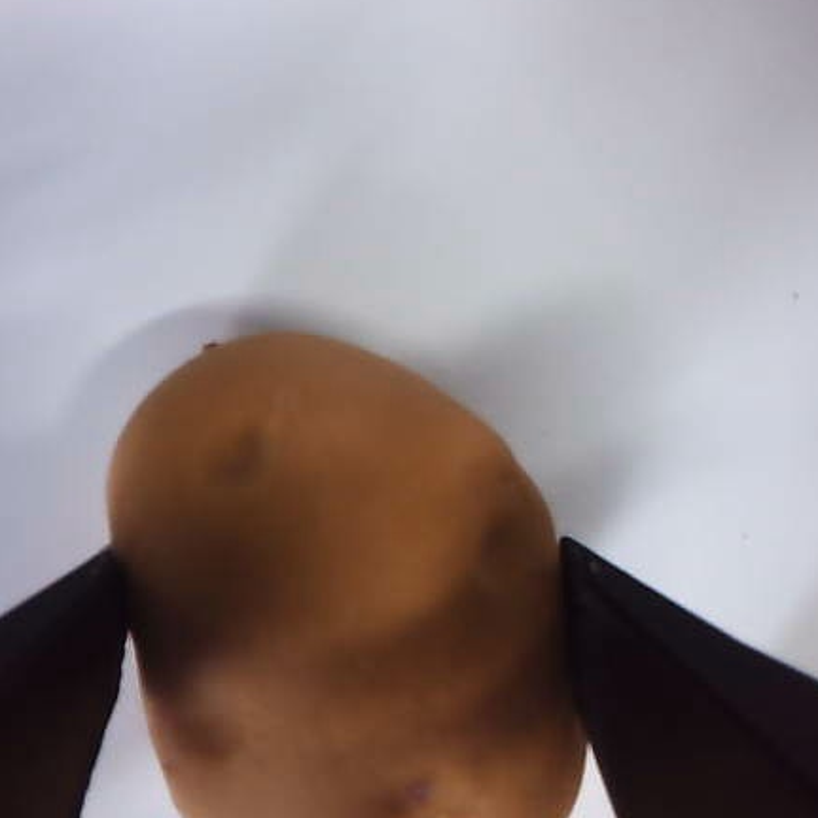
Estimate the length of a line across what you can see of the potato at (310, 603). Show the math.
Real span ≈ 6.0 cm
Endpoints: (133, 627), (557, 570)
Span in the image = √((557 - 133)² + (627 - 570)²) = 428 px
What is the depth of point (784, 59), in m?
0.192
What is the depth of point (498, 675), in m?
0.111
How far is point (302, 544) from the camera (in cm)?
10.7
